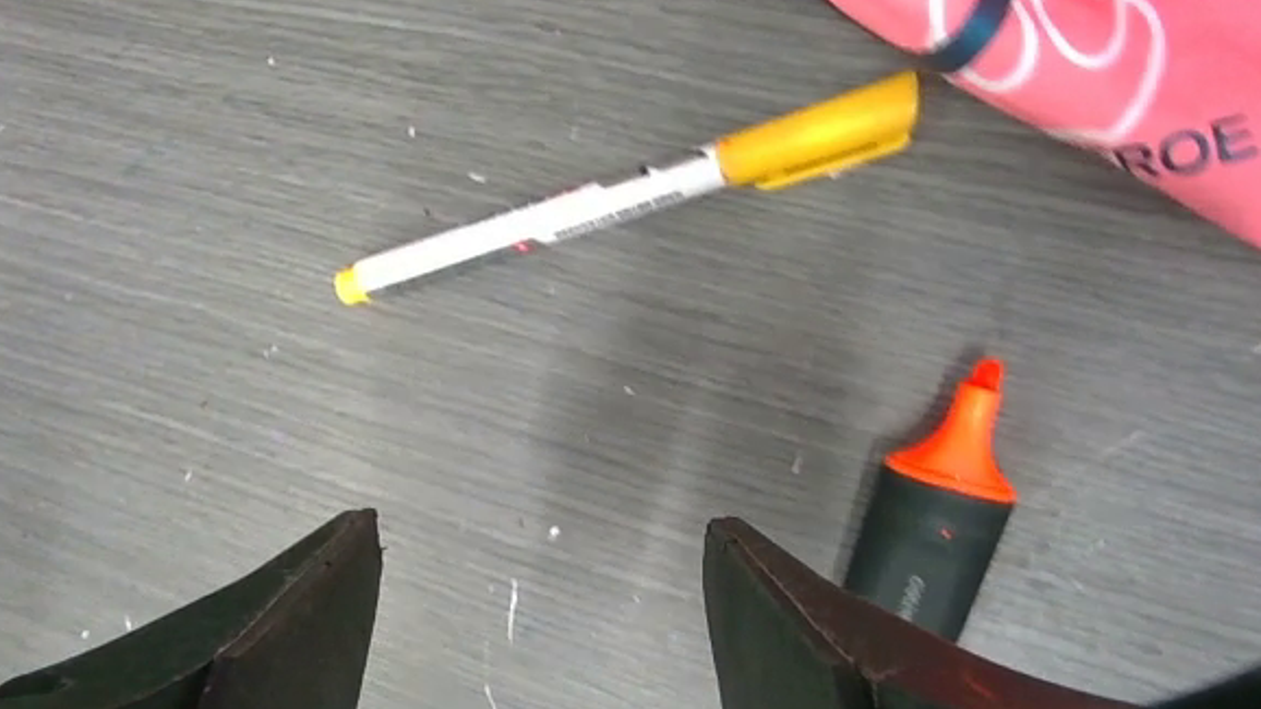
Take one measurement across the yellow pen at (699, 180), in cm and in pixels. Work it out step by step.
Physical size ~ 13.8 cm
Edge pixels: (347, 302), (916, 106)
Size in the image = sqrt((916 - 347)**2 + (302 - 106)**2) = 602 px
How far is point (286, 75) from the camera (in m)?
0.224
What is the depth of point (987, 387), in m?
0.174
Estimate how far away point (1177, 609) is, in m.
0.179
